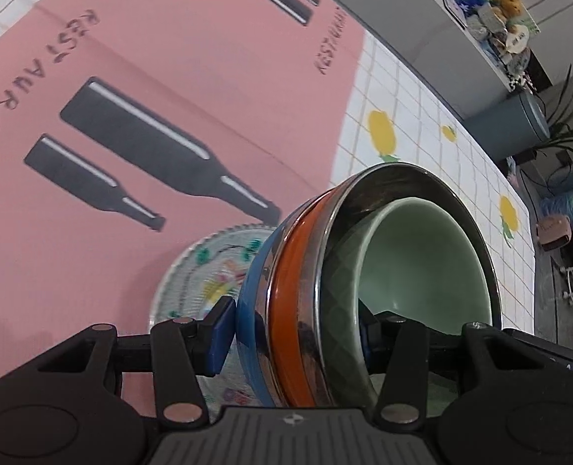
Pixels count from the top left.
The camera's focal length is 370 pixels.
| point [140, 145] vs point [343, 262] nearer camera | point [343, 262] |
| point [163, 131] distance to camera | 244 mm |
| point [44, 168] depth value | 187 mm |
| estimated depth of point [524, 85] | 1430 mm |
| sensor-to-point [134, 84] distance | 238 mm |
| range to point [391, 41] | 1399 mm |
| 3D dist point [524, 85] to point [140, 145] | 1860 mm |
| line length point [163, 131] to point [44, 168] | 89 mm |
